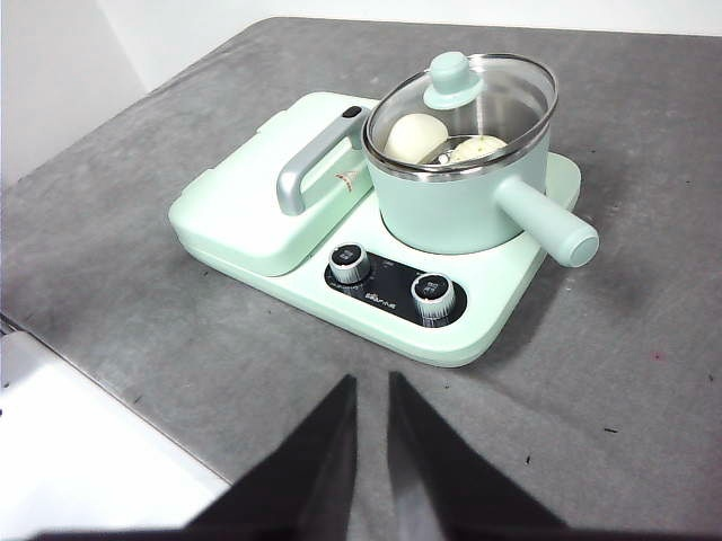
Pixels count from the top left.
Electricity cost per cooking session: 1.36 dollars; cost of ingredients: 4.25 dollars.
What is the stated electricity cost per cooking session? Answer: The stated electricity cost per cooking session is 1.36 dollars.
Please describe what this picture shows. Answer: The picture shows a pale green two-part cooking appliance on a dark grey surface, with a closed lidded section on the left and, on the right, a pot with a glass lid containing pale rounded items.
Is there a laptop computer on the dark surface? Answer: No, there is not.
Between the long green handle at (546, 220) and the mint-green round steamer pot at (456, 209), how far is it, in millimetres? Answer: 73
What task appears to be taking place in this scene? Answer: Food appears to be being cooked or steamed in a countertop appliance.
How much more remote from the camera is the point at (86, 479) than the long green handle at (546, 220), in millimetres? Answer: 73
